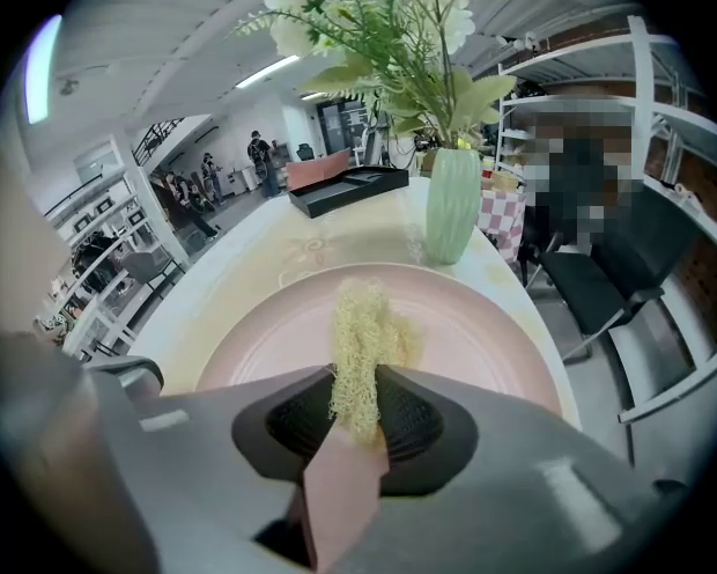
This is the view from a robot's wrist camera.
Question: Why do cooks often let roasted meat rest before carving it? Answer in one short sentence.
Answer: Resting helps the meat keep more of its juices when it is cut.

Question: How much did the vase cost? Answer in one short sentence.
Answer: I can't tell the vase's price from a photo.

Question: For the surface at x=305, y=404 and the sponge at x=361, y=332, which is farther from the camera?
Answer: The sponge at x=361, y=332.

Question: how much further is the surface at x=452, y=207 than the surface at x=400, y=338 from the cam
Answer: 2.5 cm.

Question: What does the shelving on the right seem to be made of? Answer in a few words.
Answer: White-painted metal.

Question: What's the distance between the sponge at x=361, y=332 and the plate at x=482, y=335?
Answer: 9.6 cm.

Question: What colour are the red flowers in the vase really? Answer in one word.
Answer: White

